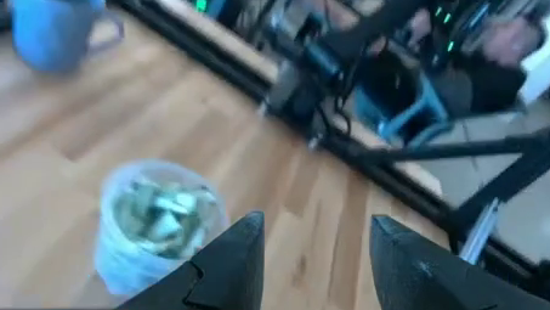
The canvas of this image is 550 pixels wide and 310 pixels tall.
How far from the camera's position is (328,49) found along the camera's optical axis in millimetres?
629

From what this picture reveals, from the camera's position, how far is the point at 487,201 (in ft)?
2.17

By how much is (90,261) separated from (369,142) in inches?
23.03

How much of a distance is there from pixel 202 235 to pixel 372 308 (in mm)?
268

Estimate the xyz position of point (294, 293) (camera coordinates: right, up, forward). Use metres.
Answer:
(0.022, -0.157, 0.440)

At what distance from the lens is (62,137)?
16.99 inches

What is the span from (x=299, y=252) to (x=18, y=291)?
0.29 metres

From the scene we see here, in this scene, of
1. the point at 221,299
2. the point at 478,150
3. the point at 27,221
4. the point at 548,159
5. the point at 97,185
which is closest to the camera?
the point at 221,299

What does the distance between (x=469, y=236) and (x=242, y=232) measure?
68.3cm

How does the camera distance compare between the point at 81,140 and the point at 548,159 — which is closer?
the point at 81,140

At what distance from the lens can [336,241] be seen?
1.787ft

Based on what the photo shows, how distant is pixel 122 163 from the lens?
448mm

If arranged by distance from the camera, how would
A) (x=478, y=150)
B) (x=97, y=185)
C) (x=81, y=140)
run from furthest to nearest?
1. (x=478, y=150)
2. (x=81, y=140)
3. (x=97, y=185)

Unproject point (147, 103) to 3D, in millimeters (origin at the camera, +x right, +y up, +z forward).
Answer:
(-175, 70, 547)

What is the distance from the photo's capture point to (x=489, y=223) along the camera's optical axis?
0.65m

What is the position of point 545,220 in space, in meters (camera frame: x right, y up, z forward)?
(1.908, -0.462, 2.678)

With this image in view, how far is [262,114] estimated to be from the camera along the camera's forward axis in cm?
68.8

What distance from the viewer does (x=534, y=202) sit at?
2820mm

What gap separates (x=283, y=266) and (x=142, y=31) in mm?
468

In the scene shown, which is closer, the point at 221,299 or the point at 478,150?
the point at 221,299

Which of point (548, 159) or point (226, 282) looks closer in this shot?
point (226, 282)

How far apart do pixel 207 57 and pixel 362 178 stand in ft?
1.17

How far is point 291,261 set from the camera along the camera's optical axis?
47.2 cm
